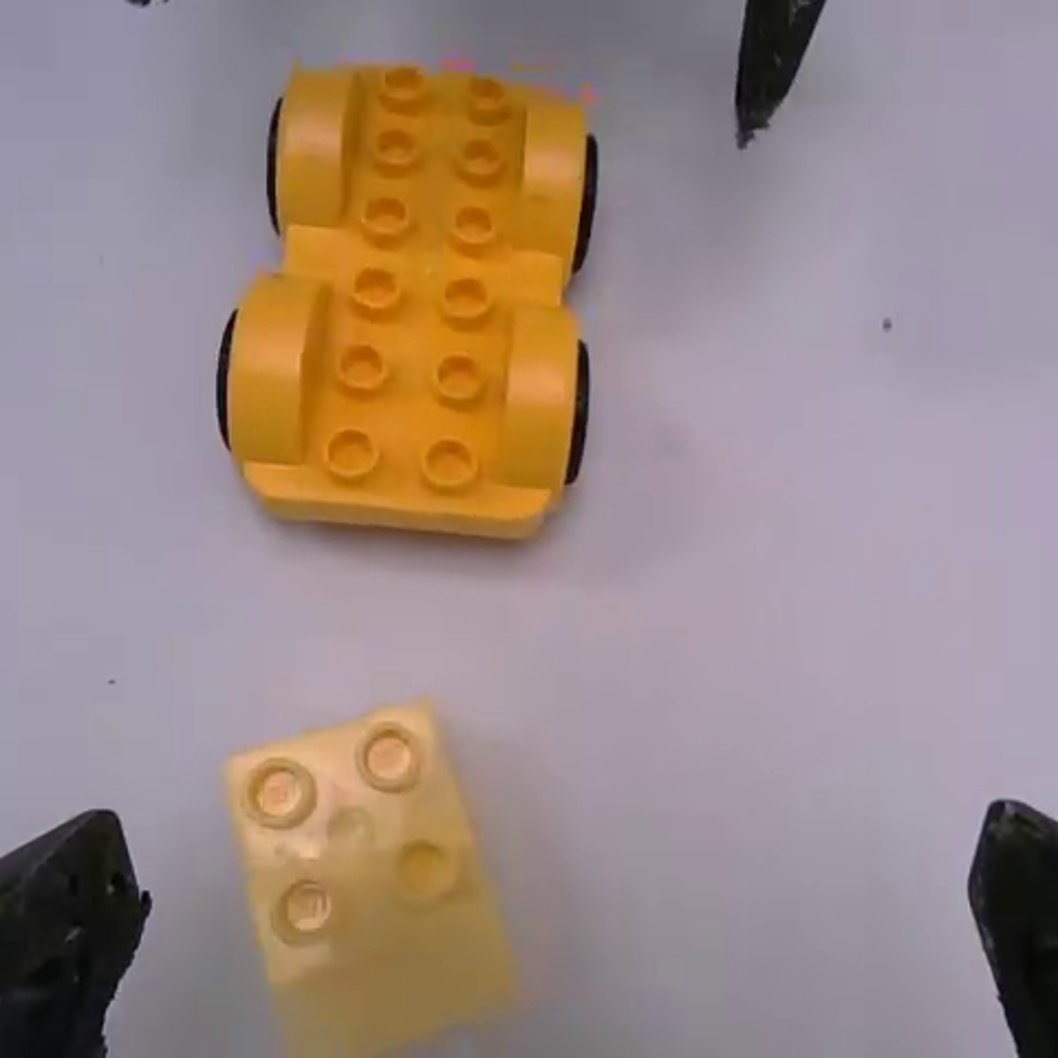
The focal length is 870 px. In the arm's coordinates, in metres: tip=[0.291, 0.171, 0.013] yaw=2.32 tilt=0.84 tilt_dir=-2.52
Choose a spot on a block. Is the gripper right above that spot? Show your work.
Block: at (369, 891)
Where the gripper would land: (512, 865)
Gap right in the picture ≈ -0.022 m
Gap up in the picture ≈ -0.004 m
Picture right, in the arm's axes = (cos(yaw), sin(yaw)) = (cos(2.32), sin(2.32)) = (-0.681, 0.732)
Picture up, in the arm's axes = (-sin(yaw), cos(yaw)) = (-0.732, -0.681)
Move = gap right × picture right + gap up × picture up = -0.022 × (-0.681, 0.732) + (-0.004) × (-0.732, -0.681) = (0.018, -0.013) m
New position = tip + move = (0.291, 0.171) + (0.018, -0.013) = (0.309, 0.158) m
Distance to move = √(0.018² + (-0.013)²) = 0.022 m
Lined up (within 0.02 m)? 0.022 ≥ 0.02, so no
